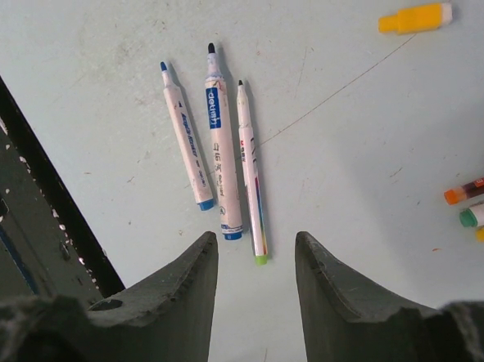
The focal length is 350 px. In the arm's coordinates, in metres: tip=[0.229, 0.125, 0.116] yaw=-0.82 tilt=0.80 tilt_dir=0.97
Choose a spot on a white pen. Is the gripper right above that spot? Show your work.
White pen: pixel (247, 149)
Going straight down, the gripper lands at: (290, 204)
Offset right in the picture ≈ -0.030 m
Offset up in the picture ≈ 0.040 m
Picture right, in the arm's axes = (cos(yaw), sin(yaw)) = (cos(-0.82), sin(-0.82)) = (0.682, -0.731)
Picture up, in the arm's axes = (-sin(yaw), cos(yaw)) = (0.731, 0.682)
Move = offset right × picture right + offset up × picture up = -0.030 × (0.682, -0.731) + 0.040 × (0.731, 0.682) = (0.009, 0.049) m
New position = tip + move = (0.229, 0.125) + (0.009, 0.049) = (0.238, 0.174) m
Distance to move = √(0.009² + 0.049²) = 0.050 m
Lined up (within 0.02 m)? 0.050 ≥ 0.02, so no
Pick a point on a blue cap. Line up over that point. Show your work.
Blue cap: pixel (206, 204)
Going straight down, the gripper lands at: (290, 204)
Offset right in the picture ≈ -0.061 m
Offset up in the picture ≈ -0.001 m
Picture right, in the arm's axes = (cos(yaw), sin(yaw)) = (cos(-0.82), sin(-0.82)) = (0.682, -0.731)
Picture up, in the arm's axes = (-sin(yaw), cos(yaw)) = (0.731, 0.682)
Move = offset right × picture right + offset up × picture up = -0.061 × (0.682, -0.731) + (-0.001) × (0.731, 0.682) = (-0.042, 0.044) m
New position = tip + move = (0.229, 0.125) + (-0.042, 0.044) = (0.187, 0.169) m
Distance to move = √((-0.042)² + 0.044²) = 0.061 m
Lined up to begin with (within 0.02 m)? 0.061 ≥ 0.02, so no
